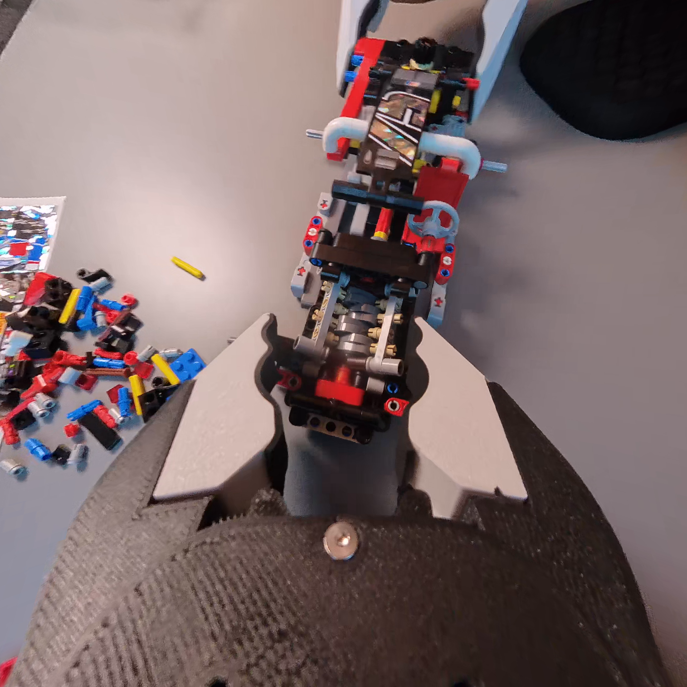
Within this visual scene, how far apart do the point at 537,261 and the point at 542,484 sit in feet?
0.556

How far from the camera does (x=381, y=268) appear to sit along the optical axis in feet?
0.411

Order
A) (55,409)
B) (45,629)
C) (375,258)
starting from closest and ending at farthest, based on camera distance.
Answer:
(45,629) → (375,258) → (55,409)

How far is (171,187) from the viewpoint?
0.208 meters

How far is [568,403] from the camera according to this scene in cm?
15.9

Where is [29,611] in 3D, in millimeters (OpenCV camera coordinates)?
(-146, 125, 134)

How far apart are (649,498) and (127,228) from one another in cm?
34.5

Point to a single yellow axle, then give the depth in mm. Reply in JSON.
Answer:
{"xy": [188, 267], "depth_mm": 183}

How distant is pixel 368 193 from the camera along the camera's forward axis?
0.125 m

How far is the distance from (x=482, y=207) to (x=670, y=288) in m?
0.124

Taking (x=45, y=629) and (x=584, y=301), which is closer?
(x=45, y=629)

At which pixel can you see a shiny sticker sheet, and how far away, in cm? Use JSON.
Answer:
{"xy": [26, 230], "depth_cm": 19.7}

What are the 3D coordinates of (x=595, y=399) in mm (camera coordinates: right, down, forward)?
(140, 31, 160)

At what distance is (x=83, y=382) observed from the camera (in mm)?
166

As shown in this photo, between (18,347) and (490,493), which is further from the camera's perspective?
(18,347)

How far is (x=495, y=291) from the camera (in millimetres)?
181

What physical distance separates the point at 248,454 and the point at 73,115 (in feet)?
1.069

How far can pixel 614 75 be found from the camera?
0.677ft

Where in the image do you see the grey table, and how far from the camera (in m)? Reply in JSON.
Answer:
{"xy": [186, 111], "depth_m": 0.230}

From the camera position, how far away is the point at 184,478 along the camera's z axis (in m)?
0.064
